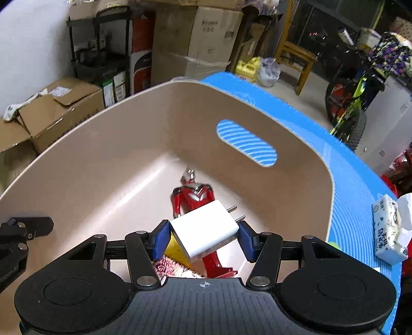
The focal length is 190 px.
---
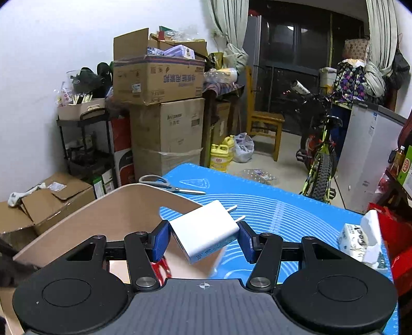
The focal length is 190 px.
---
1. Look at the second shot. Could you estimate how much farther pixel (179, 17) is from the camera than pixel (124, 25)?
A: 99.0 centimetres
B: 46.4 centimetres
B: 46.4 centimetres
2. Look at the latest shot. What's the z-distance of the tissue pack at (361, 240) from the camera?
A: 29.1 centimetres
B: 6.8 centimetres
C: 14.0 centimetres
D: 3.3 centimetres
A: 29.1 centimetres
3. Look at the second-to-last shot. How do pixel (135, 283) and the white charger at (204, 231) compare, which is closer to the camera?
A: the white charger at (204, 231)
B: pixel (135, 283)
B: pixel (135, 283)
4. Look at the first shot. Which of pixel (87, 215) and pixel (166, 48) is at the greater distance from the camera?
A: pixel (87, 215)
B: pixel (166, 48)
B: pixel (166, 48)
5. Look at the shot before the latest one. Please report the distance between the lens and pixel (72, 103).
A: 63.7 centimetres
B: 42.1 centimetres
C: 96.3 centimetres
A: 63.7 centimetres
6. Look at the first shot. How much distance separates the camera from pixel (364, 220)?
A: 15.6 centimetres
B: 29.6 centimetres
B: 29.6 centimetres
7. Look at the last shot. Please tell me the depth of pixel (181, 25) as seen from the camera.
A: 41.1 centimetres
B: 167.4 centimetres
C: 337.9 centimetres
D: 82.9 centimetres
B: 167.4 centimetres
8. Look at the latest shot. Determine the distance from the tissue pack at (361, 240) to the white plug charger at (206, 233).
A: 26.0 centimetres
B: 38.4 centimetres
B: 38.4 centimetres
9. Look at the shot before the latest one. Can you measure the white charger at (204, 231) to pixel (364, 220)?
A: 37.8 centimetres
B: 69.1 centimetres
A: 37.8 centimetres
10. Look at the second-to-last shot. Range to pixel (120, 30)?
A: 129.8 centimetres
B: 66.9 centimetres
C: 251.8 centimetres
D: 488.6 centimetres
B: 66.9 centimetres
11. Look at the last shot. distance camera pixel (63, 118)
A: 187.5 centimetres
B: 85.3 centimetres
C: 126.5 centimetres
B: 85.3 centimetres
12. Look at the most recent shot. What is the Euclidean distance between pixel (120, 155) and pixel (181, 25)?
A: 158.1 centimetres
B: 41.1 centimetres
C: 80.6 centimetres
A: 158.1 centimetres
